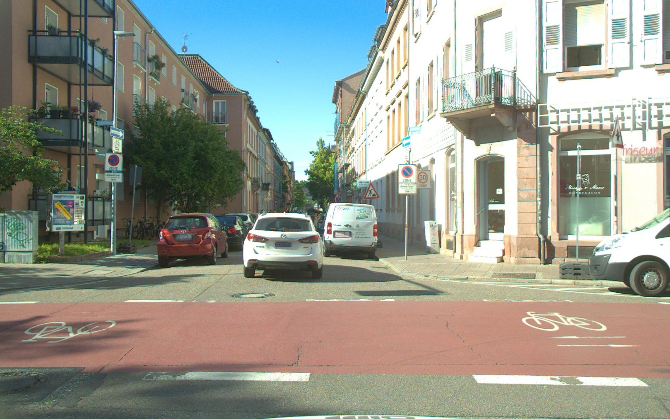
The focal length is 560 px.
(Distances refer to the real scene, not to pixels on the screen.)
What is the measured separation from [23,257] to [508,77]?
47.2 ft

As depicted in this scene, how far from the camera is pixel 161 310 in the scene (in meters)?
8.31

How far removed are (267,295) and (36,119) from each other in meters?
14.6

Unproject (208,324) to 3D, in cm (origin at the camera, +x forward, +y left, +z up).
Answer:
(727, 171, -146)

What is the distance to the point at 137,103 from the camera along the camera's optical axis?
99.2 ft

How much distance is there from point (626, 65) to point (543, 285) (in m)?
6.96

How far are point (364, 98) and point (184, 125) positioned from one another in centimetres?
2137

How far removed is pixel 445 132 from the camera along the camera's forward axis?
64.7ft

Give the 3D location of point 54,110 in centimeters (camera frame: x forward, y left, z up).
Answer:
(2014, 1022, 326)

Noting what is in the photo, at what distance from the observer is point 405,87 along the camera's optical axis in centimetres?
2862

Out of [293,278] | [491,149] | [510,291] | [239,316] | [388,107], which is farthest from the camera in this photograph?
[388,107]

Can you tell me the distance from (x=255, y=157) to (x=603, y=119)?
57006 millimetres

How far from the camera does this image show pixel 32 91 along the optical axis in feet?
67.0

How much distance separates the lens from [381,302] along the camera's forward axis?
900 centimetres

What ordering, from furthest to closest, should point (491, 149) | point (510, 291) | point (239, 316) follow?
point (491, 149) → point (510, 291) → point (239, 316)

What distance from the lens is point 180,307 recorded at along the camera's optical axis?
28.8 feet

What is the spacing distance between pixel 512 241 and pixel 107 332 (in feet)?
39.7

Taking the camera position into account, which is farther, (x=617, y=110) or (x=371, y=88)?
(x=371, y=88)

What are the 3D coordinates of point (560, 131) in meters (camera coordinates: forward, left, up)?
(15.64, -6.12, 1.97)

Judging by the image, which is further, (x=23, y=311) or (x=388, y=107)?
(x=388, y=107)

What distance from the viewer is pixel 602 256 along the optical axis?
10679 millimetres

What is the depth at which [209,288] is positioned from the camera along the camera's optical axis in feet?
36.0

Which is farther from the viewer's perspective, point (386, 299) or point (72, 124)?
point (72, 124)
